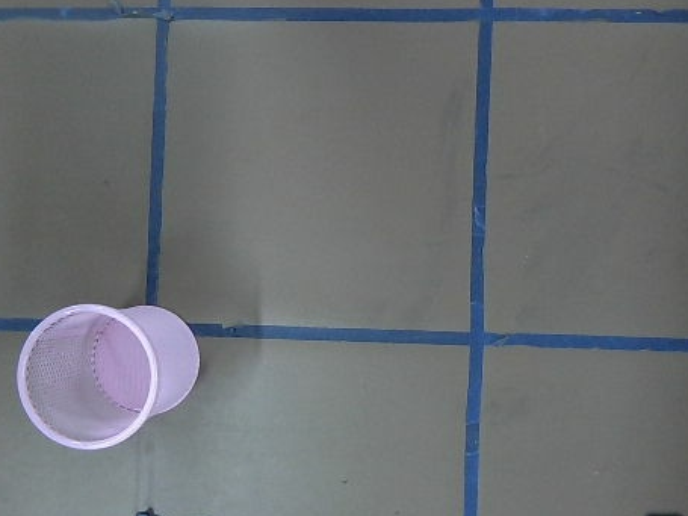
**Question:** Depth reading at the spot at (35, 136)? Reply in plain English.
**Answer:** The distance from the camera to the spot at (35, 136) comes out to 21.8 inches.

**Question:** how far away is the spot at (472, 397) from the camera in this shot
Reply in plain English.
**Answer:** The camera sees the spot at (472, 397) at a depth of 20.2 inches.

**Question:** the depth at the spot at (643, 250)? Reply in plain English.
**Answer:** Seen from the camera, the spot at (643, 250) lies at a depth of 19.9 inches.

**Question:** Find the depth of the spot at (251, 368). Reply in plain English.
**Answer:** Seen from the camera, the spot at (251, 368) lies at a depth of 20.9 inches.

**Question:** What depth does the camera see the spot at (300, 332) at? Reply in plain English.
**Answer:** The estimated depth of the spot at (300, 332) from the camera is 20.8 inches.

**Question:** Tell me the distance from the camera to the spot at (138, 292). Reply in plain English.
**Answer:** From the viewpoint of this photo, the spot at (138, 292) is 21.3 inches away.

